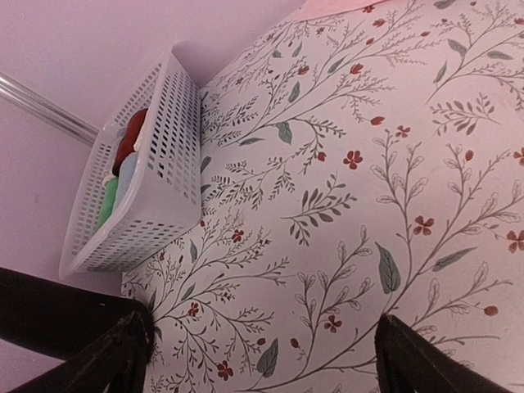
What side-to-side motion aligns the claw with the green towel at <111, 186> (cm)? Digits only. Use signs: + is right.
-23.3
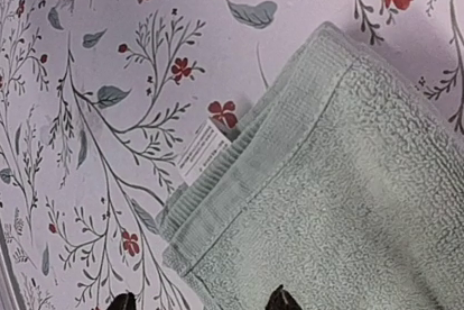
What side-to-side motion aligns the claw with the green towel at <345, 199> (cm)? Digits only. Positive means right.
+4.7
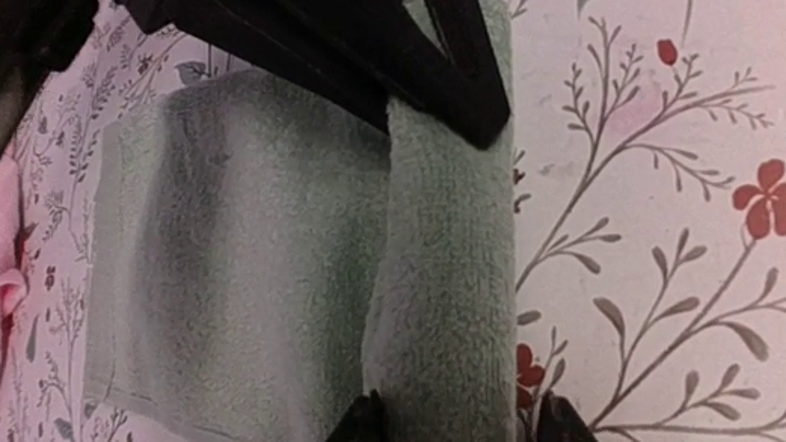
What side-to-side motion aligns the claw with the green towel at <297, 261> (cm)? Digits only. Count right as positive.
-4.6
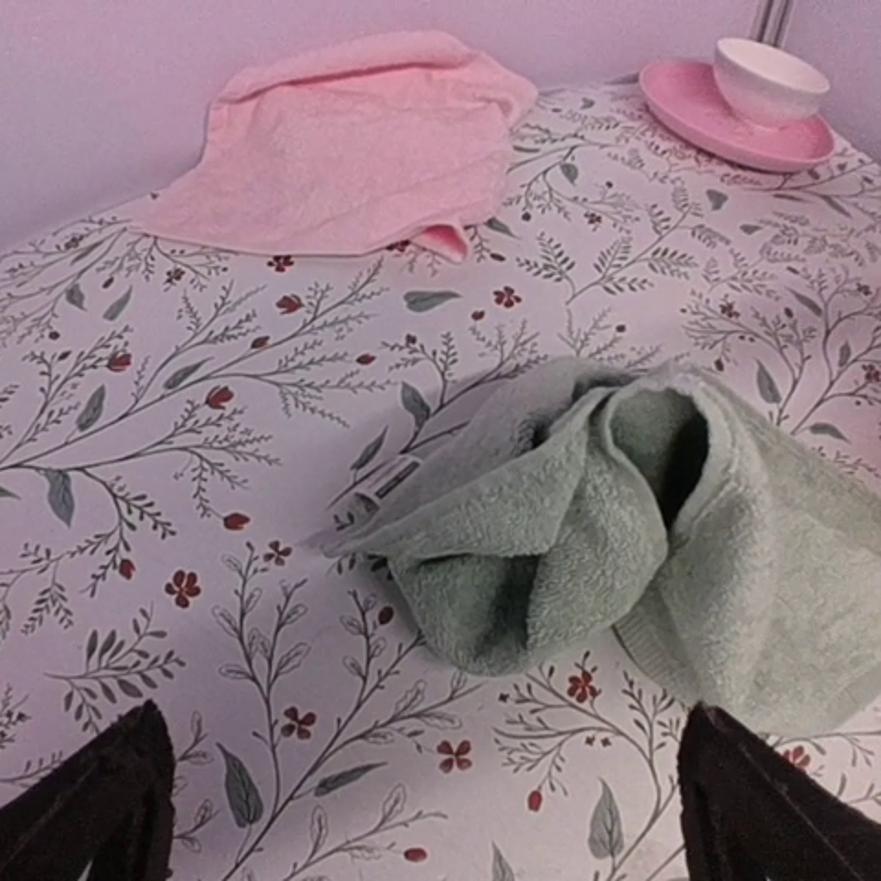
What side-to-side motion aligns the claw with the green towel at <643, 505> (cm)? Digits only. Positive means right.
+6.4
